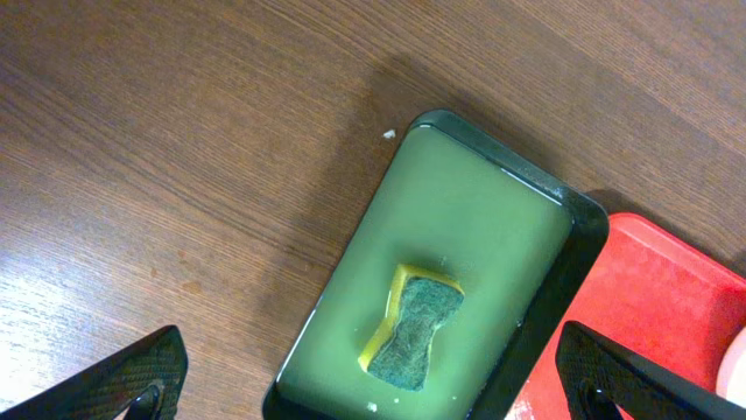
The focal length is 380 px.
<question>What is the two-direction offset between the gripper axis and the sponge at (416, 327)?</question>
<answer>Go 1.3 inches right and 5.6 inches down.</answer>
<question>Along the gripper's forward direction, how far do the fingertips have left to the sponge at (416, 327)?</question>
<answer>Roughly 6.2 inches ahead of the tips.</answer>
